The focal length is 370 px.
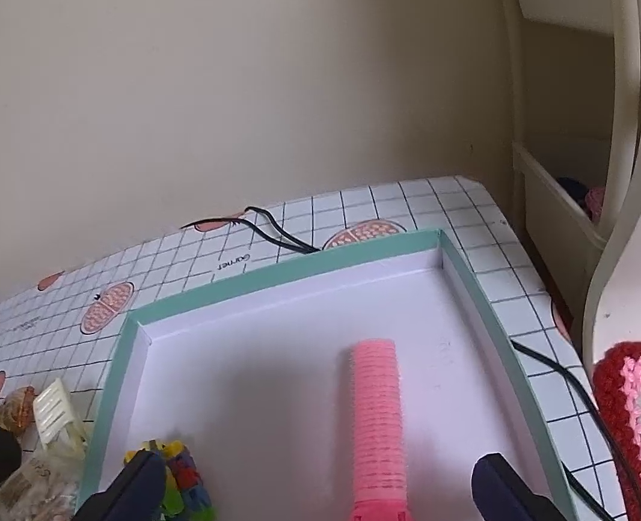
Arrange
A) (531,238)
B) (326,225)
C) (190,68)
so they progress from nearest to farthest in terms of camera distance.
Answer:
1. (326,225)
2. (190,68)
3. (531,238)

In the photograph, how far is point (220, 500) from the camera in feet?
0.488

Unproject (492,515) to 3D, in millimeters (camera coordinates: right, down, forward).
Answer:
(48, 66, 75)

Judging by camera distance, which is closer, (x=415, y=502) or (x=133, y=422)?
(x=415, y=502)

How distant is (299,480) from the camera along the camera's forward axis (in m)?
0.150

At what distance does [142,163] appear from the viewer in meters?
0.430

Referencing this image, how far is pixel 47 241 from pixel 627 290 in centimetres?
70.2

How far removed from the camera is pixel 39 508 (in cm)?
13.1

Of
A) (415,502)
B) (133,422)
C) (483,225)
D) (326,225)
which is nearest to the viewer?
(415,502)

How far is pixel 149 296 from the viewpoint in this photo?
31.6 centimetres

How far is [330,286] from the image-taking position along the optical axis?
246mm

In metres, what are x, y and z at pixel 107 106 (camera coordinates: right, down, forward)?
(-0.255, -0.209, 0.379)

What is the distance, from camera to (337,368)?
7.79 inches

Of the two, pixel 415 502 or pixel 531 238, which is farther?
pixel 531 238

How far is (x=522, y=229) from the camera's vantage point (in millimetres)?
424

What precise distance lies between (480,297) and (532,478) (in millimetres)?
95

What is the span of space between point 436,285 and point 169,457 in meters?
0.184

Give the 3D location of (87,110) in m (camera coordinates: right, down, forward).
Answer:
(-0.287, -0.210, 0.378)

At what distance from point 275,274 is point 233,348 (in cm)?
5.6

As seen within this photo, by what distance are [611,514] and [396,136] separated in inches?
15.80

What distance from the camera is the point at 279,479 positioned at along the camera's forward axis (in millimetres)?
153

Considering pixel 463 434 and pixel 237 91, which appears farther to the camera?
pixel 237 91

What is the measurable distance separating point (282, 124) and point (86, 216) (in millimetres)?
315
